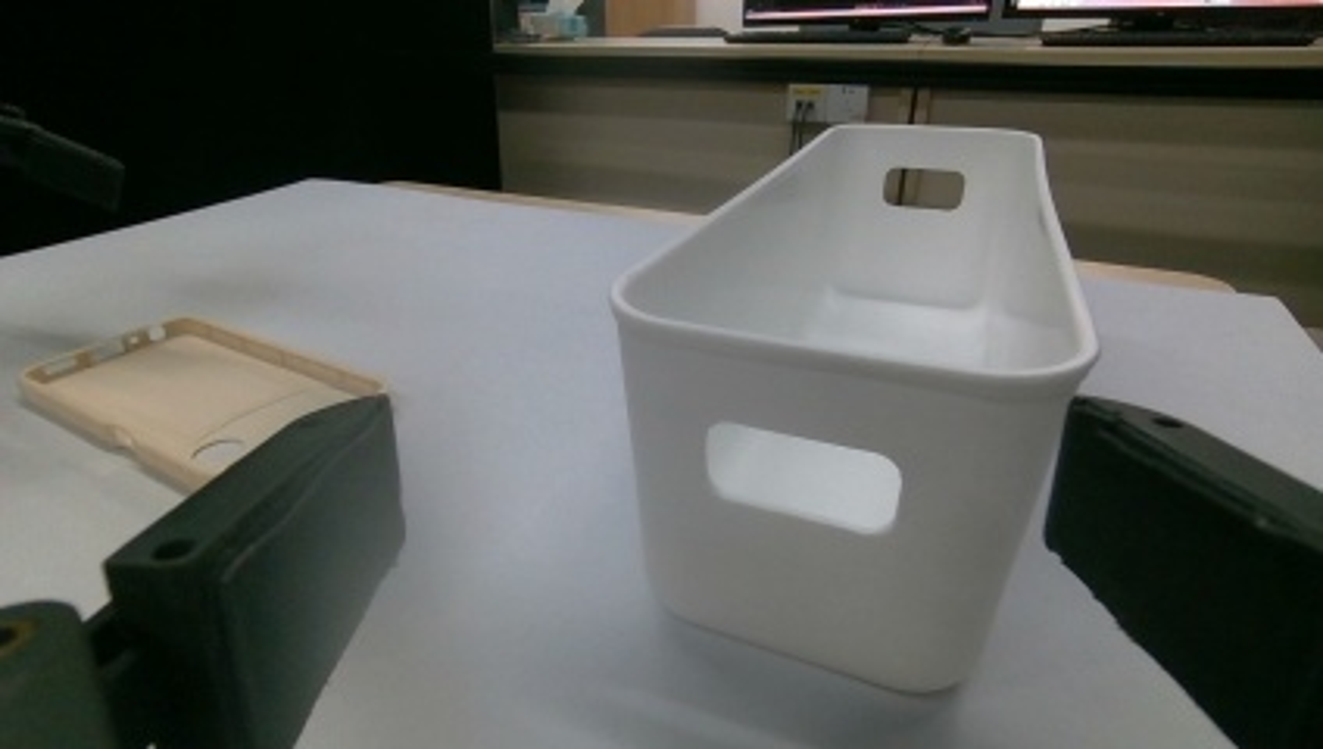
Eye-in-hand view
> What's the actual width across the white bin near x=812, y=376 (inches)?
3.6
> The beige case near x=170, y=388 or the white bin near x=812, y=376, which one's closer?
white bin
